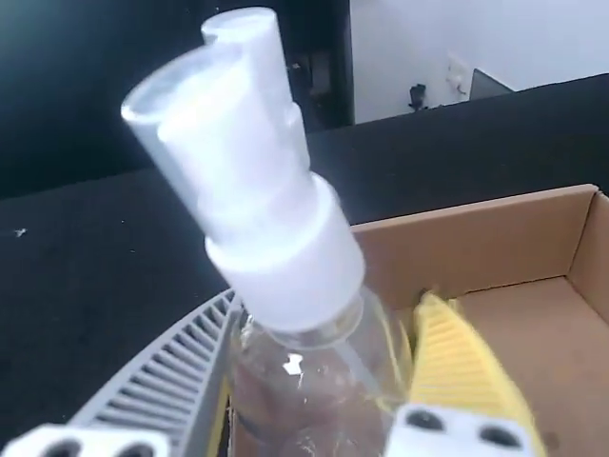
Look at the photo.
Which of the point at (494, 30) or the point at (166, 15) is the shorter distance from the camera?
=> That's the point at (166, 15).
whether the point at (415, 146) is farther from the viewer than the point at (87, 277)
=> yes
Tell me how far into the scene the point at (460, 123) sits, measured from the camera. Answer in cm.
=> 39.4 cm or so.
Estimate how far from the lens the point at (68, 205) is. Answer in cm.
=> Estimated at 35.7 cm.
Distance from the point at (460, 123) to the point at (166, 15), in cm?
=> Roughly 36.1 cm.
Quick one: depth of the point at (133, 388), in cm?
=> Looks like 8.5 cm.
